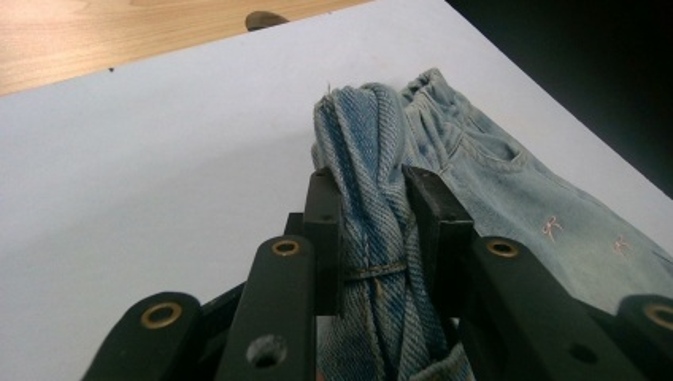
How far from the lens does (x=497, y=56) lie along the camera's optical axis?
0.408 metres

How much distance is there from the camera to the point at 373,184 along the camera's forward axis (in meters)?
0.097

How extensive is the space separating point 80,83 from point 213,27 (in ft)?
0.415

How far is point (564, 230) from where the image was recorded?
26.7 cm

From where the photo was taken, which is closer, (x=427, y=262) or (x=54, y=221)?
(x=427, y=262)

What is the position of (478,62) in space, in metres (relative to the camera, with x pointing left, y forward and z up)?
(-0.158, 0.383, 0.143)

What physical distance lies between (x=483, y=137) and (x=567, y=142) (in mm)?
146

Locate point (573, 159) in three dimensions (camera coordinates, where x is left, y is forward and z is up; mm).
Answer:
(-244, 352, 32)

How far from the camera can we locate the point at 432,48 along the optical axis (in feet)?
1.186

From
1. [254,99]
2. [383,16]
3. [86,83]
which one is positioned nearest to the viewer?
[86,83]

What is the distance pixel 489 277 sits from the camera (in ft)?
0.215

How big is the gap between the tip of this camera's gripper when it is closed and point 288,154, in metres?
0.121

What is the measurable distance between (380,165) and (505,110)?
30.5cm

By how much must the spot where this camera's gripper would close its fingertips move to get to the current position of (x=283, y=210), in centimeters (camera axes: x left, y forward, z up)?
(4.1, 8.9, -0.9)

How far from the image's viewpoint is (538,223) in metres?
0.261

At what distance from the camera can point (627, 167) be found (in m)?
0.384

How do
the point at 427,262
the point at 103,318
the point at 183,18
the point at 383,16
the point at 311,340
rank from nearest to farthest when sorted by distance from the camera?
the point at 311,340 < the point at 427,262 < the point at 103,318 < the point at 183,18 < the point at 383,16

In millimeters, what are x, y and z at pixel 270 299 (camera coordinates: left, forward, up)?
(11, 58, -18)

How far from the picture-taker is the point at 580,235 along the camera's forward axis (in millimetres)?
271

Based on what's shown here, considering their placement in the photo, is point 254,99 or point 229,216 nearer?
point 229,216

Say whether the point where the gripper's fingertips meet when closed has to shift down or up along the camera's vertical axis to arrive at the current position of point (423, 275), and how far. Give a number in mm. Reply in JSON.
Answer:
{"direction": "down", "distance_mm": 20}

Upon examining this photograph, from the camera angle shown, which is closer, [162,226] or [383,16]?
[162,226]

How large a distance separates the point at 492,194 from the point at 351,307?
209mm

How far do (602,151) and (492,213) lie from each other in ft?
0.775

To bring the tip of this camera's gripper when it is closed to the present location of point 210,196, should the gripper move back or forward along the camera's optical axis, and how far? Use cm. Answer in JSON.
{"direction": "forward", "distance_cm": 7.6}

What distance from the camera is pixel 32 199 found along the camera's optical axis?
0.155 metres

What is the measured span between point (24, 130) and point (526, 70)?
0.485 m
